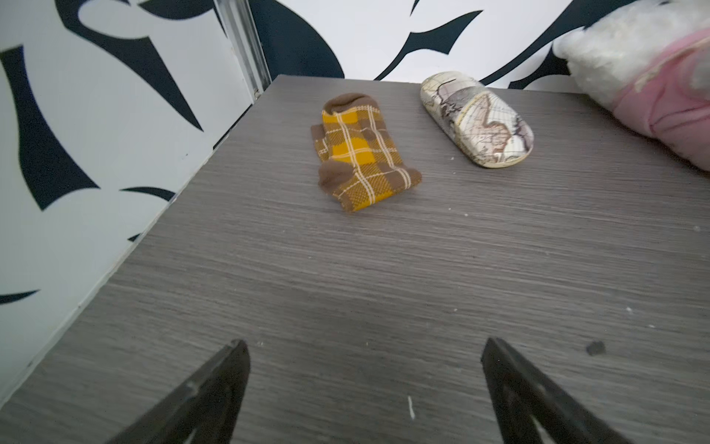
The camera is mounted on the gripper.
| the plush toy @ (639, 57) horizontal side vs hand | right |
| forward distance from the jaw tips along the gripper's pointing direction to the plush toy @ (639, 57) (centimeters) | 21.5 |
